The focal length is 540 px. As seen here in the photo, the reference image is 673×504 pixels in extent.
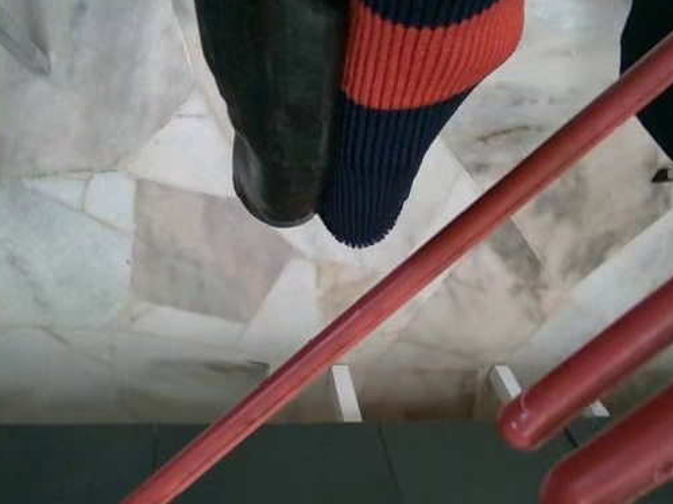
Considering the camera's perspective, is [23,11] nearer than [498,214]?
No

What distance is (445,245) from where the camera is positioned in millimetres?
94

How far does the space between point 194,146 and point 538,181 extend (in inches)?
29.87

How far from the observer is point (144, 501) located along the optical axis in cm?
13.6

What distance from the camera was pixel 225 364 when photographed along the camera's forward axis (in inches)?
42.91

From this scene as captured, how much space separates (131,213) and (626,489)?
0.860 m

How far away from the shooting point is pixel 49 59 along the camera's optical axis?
2.257ft

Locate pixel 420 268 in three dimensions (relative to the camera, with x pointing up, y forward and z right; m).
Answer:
(-0.003, 0.097, 0.015)

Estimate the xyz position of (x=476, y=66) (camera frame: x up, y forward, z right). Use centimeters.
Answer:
(2.2, 6.3, 1.6)

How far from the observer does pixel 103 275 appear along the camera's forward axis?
901mm

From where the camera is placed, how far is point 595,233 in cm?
106.0

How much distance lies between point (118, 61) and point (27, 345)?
559 millimetres

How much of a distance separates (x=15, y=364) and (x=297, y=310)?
52.9cm

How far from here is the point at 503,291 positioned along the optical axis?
1.104 meters

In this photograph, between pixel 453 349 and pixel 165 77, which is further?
pixel 453 349

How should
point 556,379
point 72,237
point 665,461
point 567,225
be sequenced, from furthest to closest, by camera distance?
1. point 567,225
2. point 72,237
3. point 556,379
4. point 665,461

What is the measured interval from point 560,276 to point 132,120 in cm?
85.7

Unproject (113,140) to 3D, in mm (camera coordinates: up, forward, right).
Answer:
(161, 768, -322)

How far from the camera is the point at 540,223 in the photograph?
1010 mm

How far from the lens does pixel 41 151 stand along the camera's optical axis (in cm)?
75.6

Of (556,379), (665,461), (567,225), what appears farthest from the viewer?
(567,225)

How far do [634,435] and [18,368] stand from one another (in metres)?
1.120

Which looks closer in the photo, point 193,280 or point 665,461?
point 665,461
